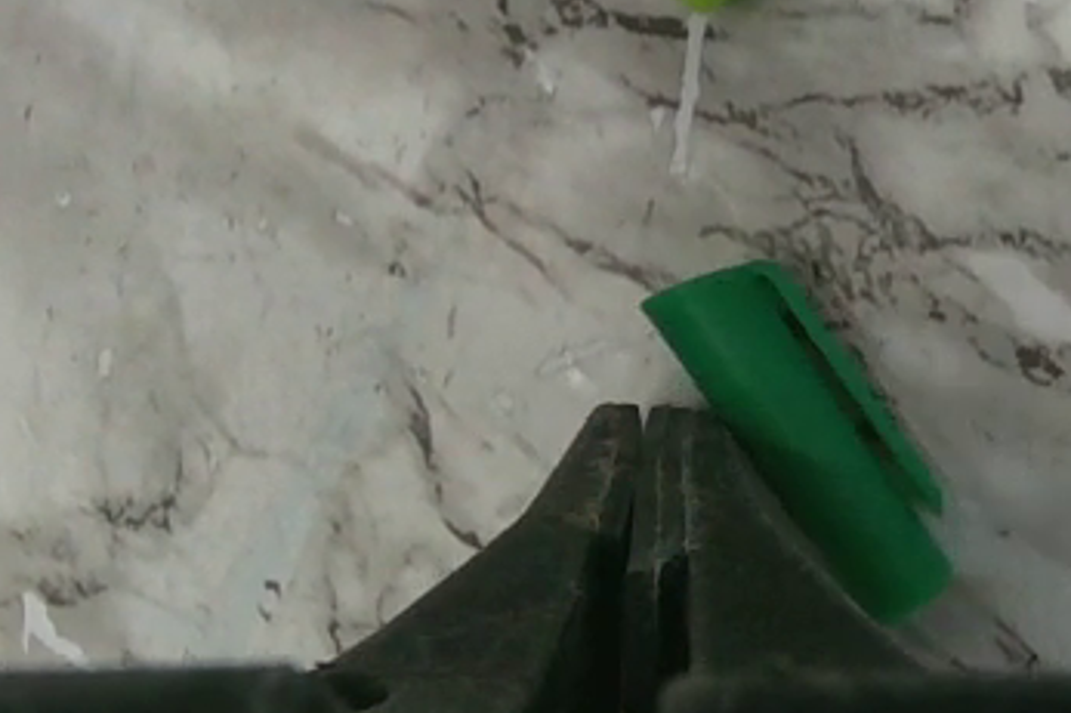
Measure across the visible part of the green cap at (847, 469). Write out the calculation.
Actual size ≈ 4.0 cm
Edge pixels: (705, 277), (938, 592)
Size in pixels = sqrt((938 - 705)^2 + (592 - 277)^2) = 392 px
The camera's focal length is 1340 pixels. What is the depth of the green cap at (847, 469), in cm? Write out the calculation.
Depth = focal length * actual size / size in pixels = 1340 * 4.0 / 392 = 13.7 cm
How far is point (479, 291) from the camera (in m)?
0.161
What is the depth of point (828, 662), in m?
0.079
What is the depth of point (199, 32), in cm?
17.3
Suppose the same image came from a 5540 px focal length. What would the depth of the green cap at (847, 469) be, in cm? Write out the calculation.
Depth = focal length * actual size / size in pixels = 5540 * 4.0 / 392 = 56.5 cm
